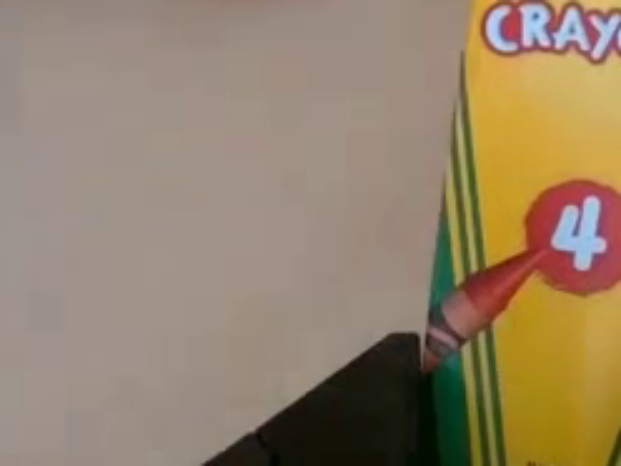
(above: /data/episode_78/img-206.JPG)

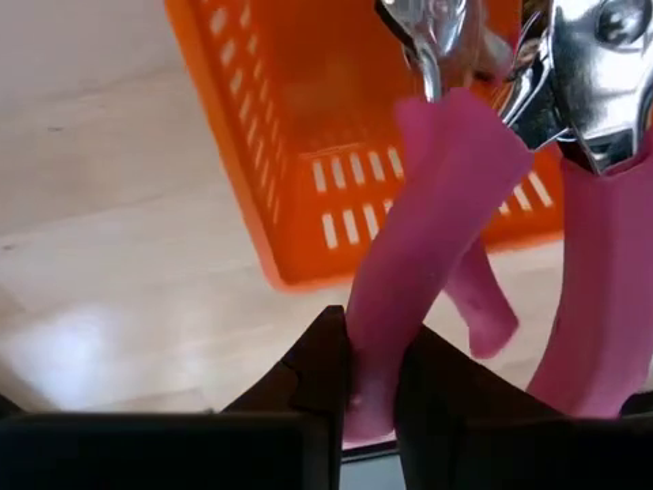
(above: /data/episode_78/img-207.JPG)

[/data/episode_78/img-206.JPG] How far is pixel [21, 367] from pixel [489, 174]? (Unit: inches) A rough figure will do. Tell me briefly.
Around 5in, point to point.
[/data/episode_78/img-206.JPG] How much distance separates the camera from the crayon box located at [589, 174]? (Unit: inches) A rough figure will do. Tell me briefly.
4in.
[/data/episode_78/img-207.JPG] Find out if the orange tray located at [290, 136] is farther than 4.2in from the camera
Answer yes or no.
Yes.
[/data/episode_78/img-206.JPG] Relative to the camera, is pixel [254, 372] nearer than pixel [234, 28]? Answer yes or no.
Yes.
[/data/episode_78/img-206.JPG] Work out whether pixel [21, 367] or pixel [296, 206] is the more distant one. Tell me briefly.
The more distant is pixel [296, 206].
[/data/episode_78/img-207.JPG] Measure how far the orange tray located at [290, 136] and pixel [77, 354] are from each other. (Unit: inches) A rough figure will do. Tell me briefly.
Roughly 7in in a straight line.
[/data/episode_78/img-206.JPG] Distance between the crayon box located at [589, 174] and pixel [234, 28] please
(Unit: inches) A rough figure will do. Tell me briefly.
Around 7in.
